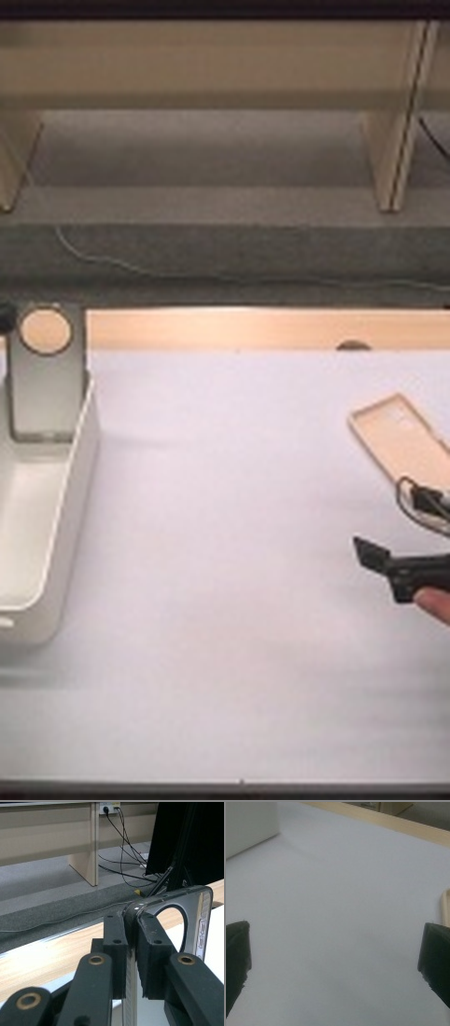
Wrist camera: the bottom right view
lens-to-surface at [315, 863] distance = 33 centimeters
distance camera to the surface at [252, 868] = 33 centimeters
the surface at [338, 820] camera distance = 43 centimeters
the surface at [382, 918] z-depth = 26 centimeters
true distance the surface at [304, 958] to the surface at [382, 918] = 10 centimeters
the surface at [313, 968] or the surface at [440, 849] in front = the surface at [313, 968]
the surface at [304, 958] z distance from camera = 22 centimeters
